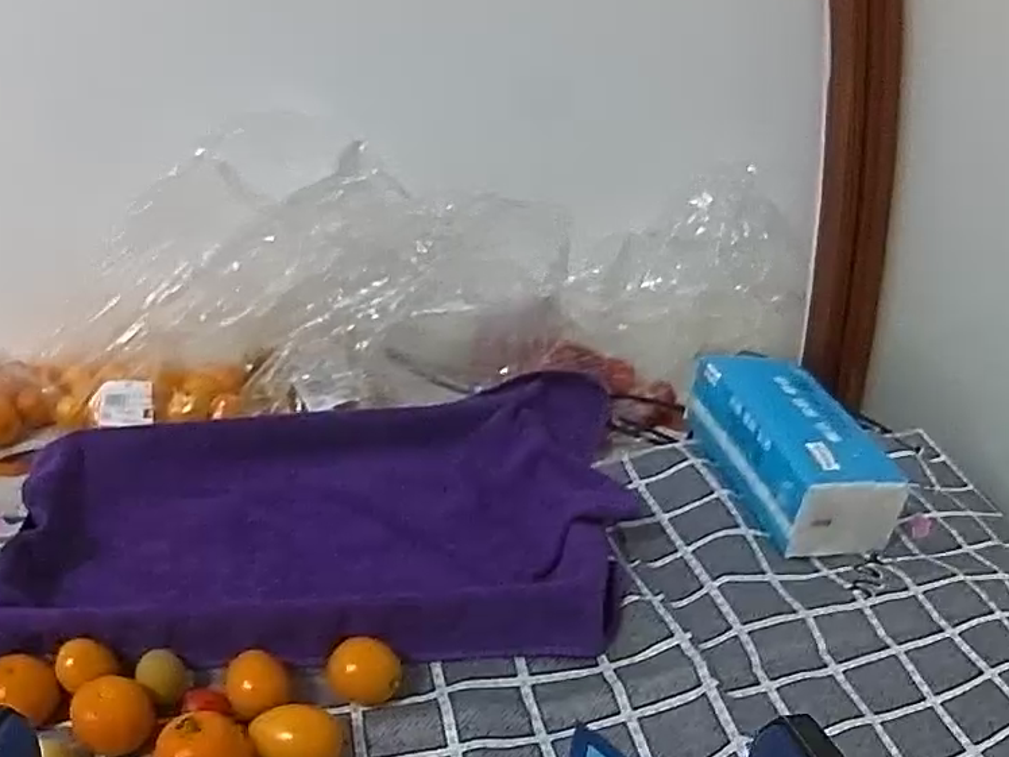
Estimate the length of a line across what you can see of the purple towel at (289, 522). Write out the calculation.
True size ≈ 36.5 cm
Edge pixels: (20, 530), (638, 513)
Apparent size = √((638 − 20)² + (530 − 513)²) = 618 px
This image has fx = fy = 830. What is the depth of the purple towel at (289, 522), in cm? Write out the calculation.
Depth = focal length × true size ÷ apparent size = 830 × 36.5 ÷ 618 = 49.0 cm
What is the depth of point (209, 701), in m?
0.37
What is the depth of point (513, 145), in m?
0.65
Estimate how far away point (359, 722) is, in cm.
38.3
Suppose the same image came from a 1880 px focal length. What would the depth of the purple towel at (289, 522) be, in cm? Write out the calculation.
Depth = focal length × true size ÷ apparent size = 1880 × 36.5 ÷ 618 = 111.0 cm
